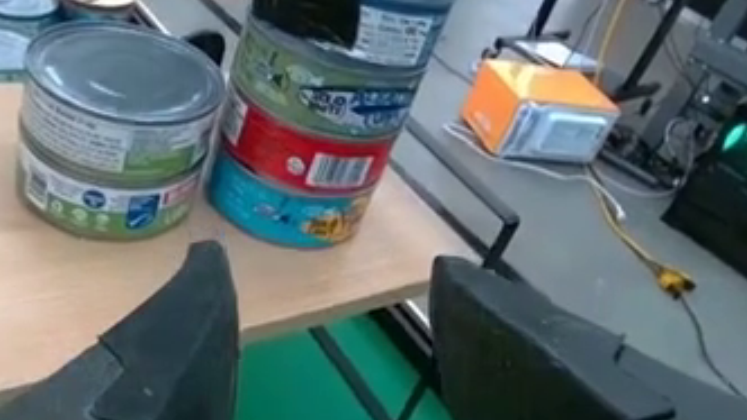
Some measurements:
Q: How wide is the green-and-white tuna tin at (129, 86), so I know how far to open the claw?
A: approx. 75 millimetres
